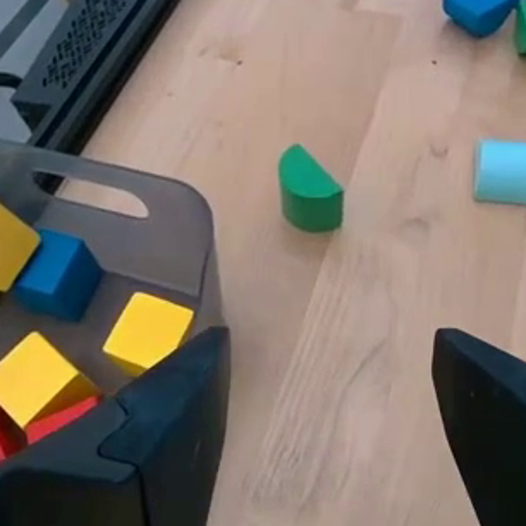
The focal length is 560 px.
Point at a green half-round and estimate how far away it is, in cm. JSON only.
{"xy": [311, 189], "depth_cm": 26.8}
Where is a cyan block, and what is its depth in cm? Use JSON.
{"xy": [507, 172], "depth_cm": 28.2}
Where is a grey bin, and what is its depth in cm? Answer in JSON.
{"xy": [157, 232], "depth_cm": 24.1}
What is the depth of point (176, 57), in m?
0.367
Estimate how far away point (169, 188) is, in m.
0.212
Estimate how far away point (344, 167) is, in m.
0.310
